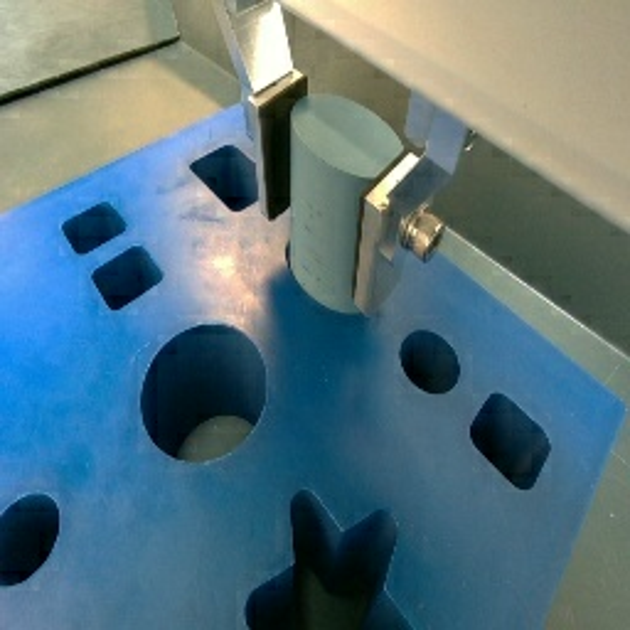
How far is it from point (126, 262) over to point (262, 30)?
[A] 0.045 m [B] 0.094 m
B

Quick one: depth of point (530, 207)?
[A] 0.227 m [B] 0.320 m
A

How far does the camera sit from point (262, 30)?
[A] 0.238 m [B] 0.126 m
B

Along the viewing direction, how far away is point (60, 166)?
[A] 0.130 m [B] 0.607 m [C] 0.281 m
C

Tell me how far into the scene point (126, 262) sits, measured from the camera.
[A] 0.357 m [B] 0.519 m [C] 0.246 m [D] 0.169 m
D

